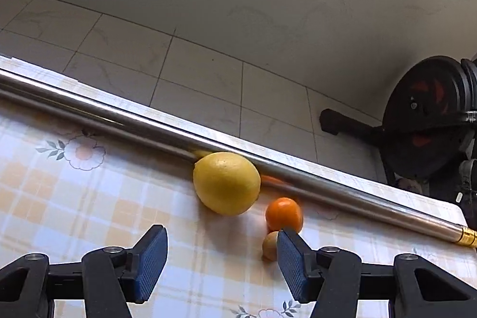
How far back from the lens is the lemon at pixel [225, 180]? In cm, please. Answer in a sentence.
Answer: In this image, the depth of the lemon at pixel [225, 180] is roughly 30.5 centimetres.
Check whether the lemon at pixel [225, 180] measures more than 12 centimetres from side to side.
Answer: no
